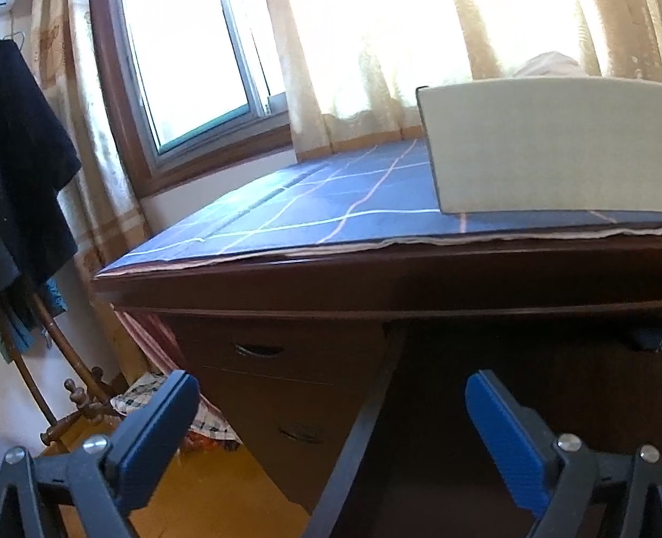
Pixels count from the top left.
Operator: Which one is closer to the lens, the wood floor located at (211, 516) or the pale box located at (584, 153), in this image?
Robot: The pale box
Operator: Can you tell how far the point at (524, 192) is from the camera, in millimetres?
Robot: Approx. 179 mm
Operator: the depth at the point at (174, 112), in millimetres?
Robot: Approx. 1038 mm
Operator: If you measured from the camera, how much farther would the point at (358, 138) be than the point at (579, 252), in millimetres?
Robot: Approx. 586 mm
